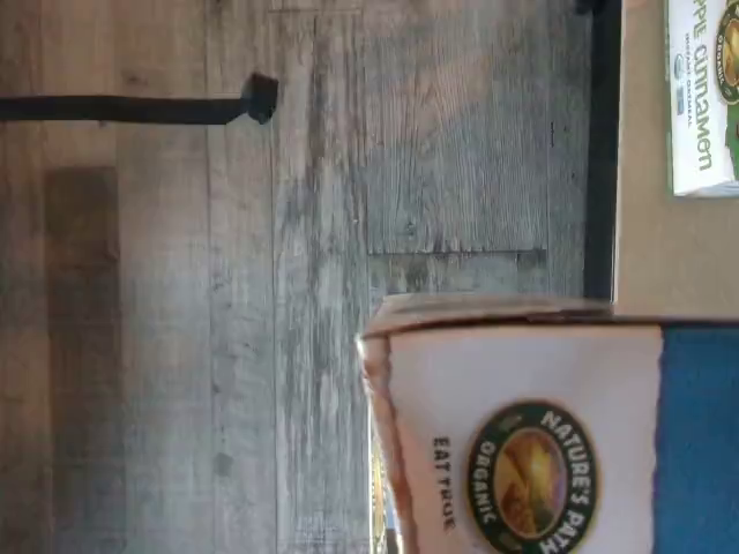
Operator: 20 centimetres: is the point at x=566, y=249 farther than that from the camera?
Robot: yes
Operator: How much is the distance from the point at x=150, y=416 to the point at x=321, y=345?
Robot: 13.7 centimetres
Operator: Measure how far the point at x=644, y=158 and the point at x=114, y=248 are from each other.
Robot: 37.2 centimetres
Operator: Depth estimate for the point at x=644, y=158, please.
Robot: 42.8 centimetres
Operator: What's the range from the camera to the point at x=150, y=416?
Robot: 51.8 centimetres
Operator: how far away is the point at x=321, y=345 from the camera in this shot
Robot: 51.3 centimetres
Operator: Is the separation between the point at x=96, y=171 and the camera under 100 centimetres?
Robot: yes
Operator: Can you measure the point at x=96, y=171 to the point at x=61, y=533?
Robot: 27.0 centimetres
